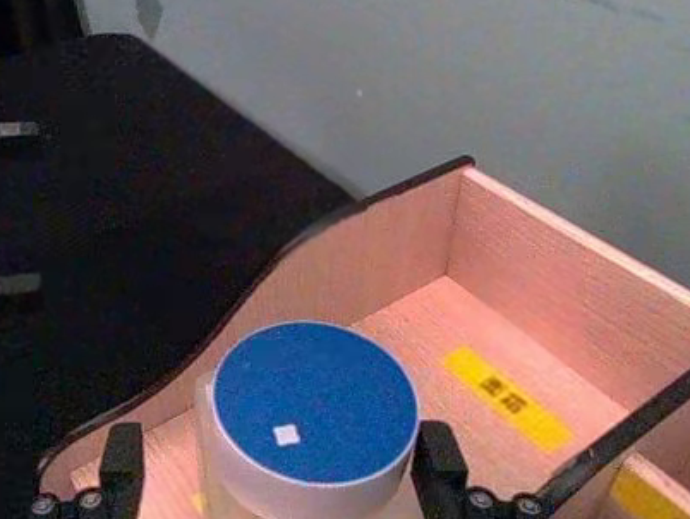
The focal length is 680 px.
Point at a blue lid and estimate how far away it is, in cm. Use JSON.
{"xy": [314, 402], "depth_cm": 15.3}
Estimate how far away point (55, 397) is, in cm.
35.6
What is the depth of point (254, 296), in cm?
23.0
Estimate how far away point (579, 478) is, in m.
0.161
